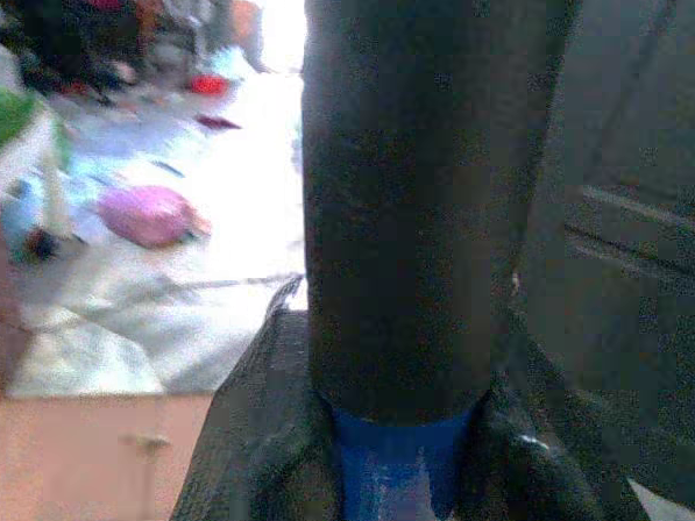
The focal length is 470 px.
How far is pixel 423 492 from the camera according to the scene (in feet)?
0.21

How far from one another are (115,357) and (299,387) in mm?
1187

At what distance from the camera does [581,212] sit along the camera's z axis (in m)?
0.91

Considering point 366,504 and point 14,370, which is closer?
point 366,504

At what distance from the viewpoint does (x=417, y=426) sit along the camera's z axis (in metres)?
0.06

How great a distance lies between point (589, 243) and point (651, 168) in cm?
17.0

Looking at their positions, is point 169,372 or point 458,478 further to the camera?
point 169,372

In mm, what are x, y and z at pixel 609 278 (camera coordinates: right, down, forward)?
(511, 35, 925)

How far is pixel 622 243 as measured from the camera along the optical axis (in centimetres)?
89.3

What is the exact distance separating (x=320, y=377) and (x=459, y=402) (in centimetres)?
1.8

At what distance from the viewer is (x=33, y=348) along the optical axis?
42.40 inches

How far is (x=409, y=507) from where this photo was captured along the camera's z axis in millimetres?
66

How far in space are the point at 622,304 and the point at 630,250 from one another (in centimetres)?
11.2

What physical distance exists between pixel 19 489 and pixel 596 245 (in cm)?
115.0

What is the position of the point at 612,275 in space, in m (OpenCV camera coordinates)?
(0.515, 0.028, 0.920)

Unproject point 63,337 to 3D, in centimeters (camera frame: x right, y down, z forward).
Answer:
(-68.1, 18.6, 111.9)

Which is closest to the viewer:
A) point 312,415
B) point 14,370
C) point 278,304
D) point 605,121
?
point 312,415

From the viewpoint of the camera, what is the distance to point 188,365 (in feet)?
3.67

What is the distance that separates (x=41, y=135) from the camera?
3.946 ft

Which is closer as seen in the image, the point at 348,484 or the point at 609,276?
the point at 348,484

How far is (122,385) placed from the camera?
1035 millimetres

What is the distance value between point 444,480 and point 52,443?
1064mm

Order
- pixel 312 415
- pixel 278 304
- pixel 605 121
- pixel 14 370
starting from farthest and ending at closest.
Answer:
pixel 14 370 > pixel 605 121 > pixel 278 304 > pixel 312 415
